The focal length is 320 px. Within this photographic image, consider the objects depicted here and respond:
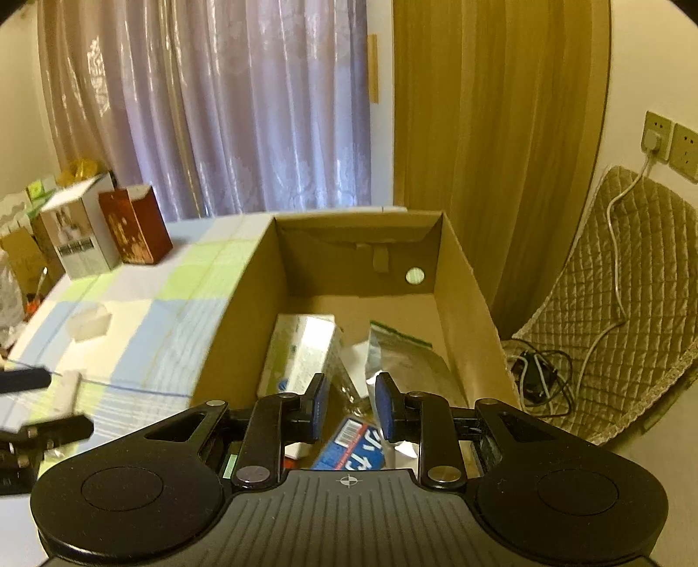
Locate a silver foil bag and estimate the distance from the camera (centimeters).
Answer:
[402, 358], 29.0 centimeters

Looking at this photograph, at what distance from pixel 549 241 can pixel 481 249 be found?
0.20 meters

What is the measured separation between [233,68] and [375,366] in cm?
144.2

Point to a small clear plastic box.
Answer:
(90,325)

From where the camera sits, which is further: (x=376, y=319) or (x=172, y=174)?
(x=172, y=174)

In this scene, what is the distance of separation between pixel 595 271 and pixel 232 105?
1487mm

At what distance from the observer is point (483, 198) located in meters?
0.65

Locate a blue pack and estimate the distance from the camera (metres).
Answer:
[354,445], 0.261 metres

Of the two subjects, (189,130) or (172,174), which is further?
(172,174)

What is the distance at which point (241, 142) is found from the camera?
134.0cm

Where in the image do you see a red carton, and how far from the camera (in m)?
(135, 227), 0.491 m

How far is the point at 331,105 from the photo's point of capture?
122.1 cm

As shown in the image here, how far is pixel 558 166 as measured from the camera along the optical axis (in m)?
0.58

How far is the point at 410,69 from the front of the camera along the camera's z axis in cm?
48.0

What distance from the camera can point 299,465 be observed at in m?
0.27

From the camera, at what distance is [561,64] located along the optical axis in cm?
42.5

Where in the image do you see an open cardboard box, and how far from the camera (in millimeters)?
(244, 314), 296 millimeters

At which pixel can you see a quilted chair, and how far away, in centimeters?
[607, 284], 50.6 centimeters

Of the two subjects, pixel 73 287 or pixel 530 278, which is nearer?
pixel 73 287

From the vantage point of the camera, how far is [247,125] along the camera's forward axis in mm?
1295

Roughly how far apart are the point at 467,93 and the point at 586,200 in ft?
1.34

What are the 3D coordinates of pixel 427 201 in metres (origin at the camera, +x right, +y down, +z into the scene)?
(0.168, -0.214, 0.660)

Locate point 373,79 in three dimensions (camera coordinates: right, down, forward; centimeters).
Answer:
(7.0, -63.0, 76.6)
